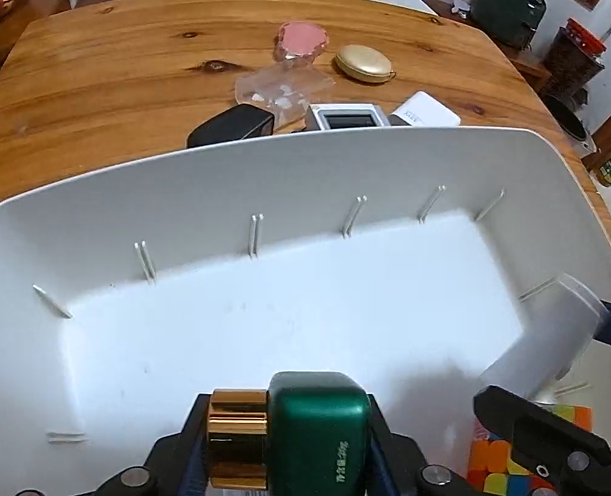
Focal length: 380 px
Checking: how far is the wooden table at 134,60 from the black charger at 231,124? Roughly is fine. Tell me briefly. Around 15 centimetres, point to point.
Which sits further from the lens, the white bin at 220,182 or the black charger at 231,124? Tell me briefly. The black charger is farther.
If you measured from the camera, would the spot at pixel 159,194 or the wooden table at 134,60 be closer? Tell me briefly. Closer: the spot at pixel 159,194
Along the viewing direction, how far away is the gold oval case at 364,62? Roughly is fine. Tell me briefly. Roughly 31 centimetres.
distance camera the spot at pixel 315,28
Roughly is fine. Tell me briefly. Estimated at 33 centimetres.
